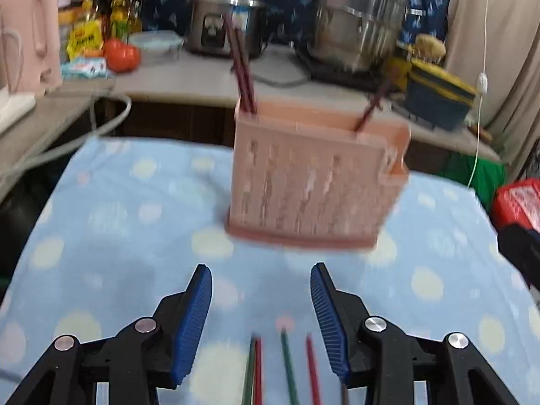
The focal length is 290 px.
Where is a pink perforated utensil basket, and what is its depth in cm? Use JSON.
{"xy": [309, 182], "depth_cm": 26.4}
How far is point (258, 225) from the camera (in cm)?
30.5
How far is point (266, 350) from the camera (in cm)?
22.3
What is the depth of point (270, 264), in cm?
29.7
